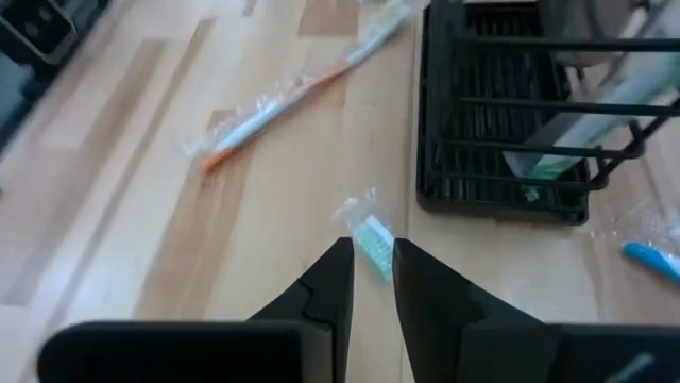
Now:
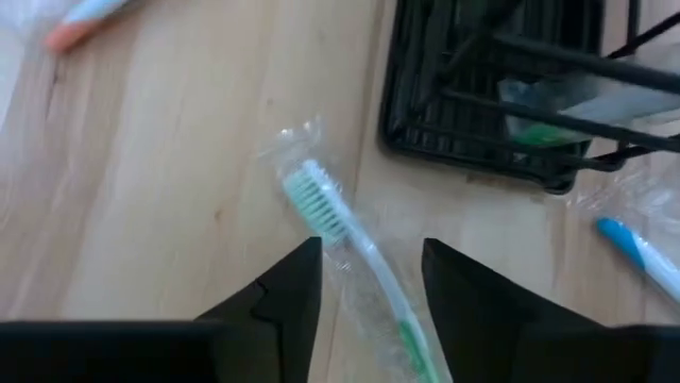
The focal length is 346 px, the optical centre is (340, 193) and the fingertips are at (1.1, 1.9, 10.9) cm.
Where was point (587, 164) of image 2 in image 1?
[588, 188]
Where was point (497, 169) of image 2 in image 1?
[517, 208]
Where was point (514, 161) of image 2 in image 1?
[531, 200]
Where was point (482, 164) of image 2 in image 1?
[503, 204]
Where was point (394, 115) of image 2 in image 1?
[427, 176]
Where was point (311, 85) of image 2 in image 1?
[367, 169]
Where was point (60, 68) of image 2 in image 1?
[206, 179]
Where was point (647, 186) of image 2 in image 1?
[667, 216]
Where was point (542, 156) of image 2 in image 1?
[550, 189]
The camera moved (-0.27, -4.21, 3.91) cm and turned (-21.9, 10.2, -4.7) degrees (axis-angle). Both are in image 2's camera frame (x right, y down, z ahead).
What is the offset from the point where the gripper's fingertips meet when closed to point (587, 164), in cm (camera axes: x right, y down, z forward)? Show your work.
Match in image 1: (588, 188)
Lens distortion: small
With the camera's turn undone = (588, 188) rotated by (21.9, -10.2, 4.7) degrees = (522, 74)
Shift in y = 74 - 164 = -90 px
Pixels from centre = 74 - 193 = -119 px
Depth = (focal length * move down - pixels from centre * move ahead) / shift = (346 * (-4.21) - (-119) * 3.91) / (-90) = (-1456.66 - (-465.29)) / (-90) = -991.37 / (-90) = 11.0 cm
Right of the camera = (x - centre x) * depth / focal length = (587 - 340) * 11.0 / 346 = 7.9 cm
Down from the camera = (y - centre y) * depth / focal length = (164 - 193) * 11.0 / 346 = -0.9 cm
Offset = (right, down, depth) - fingertips = (7.9, -0.9, 11.0) - (1.1, 1.9, 10.9) = (6.8, -2.8, 0.1) cm
Between the fingers? no
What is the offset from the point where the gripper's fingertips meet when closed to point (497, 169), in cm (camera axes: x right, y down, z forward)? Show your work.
Match in image 1: (517, 208)
Lens distortion: small
With the camera's turn undone = (517, 208) rotated by (21.9, -10.2, 4.7) degrees = (455, 87)
Shift in y = 87 - 169 = -82 px
Pixels from centre = 87 - 193 = -106 px
Depth = (focal length * move down - pixels from centre * move ahead) / shift = (346 * (-4.21) - (-106) * 3.91) / (-82) = (-1456.66 - (-414.46)) / (-82) = -1042.2 / (-82) = 12.7 cm
Right of the camera = (x - centre x) * depth / focal length = (497 - 340) * 12.7 / 346 = 5.8 cm
Down from the camera = (y - centre y) * depth / focal length = (169 - 193) * 12.7 / 346 = -0.9 cm
Offset = (right, down, depth) - fingertips = (5.8, -0.9, 12.7) - (1.1, 1.9, 10.9) = (4.7, -2.8, 1.8) cm
Between the fingers? no
